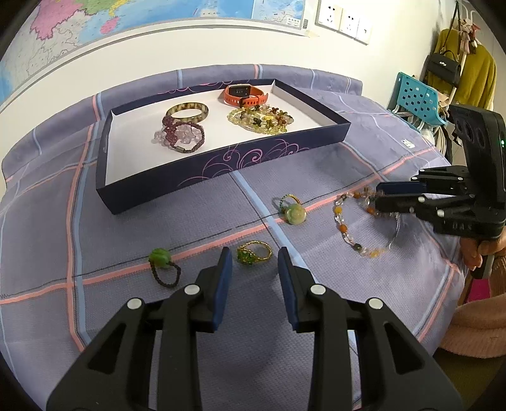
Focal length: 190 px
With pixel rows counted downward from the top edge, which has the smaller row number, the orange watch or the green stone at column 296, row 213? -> the orange watch
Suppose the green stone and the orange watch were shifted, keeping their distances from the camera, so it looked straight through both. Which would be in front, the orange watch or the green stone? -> the green stone
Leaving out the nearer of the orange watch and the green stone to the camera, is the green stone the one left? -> no
